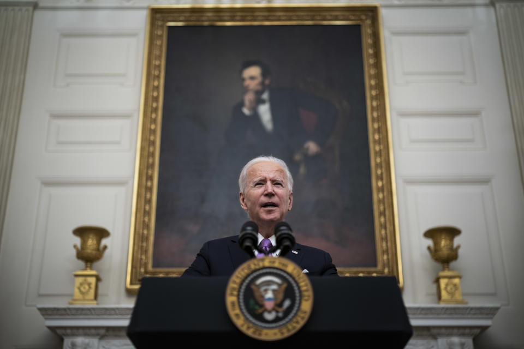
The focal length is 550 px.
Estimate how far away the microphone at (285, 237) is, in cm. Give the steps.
Opposite edges: (283, 221), (285, 256)
Real span across the view ≈ 11.0 cm
Apparent span = √((285 - 283)² + (256 - 221)²) = 35 px
Depth = focal length · real span / apparent span = 550 · 11.0 / 35 = 172.9 cm
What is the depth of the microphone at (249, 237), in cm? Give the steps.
Opposite edges: (251, 220), (250, 257)
Real span across the view ≈ 11.7 cm
Apparent span = √((251 - 250)² + (257 - 220)²) = 37 px
Depth = focal length · real span / apparent span = 550 · 11.7 / 37 = 173.9 cm
